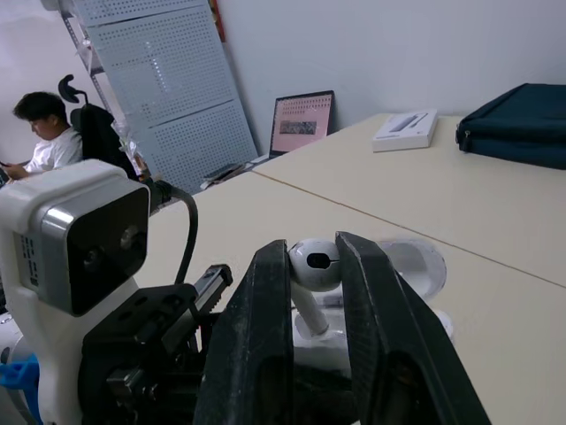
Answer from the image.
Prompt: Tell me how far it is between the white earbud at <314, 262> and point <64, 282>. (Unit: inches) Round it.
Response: 3

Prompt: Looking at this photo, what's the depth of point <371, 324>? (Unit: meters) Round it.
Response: 0.06

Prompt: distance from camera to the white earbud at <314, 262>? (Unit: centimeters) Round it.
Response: 9

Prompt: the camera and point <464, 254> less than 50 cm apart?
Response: Yes.

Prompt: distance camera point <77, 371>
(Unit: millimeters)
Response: 126

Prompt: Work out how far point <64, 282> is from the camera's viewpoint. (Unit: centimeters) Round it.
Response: 11

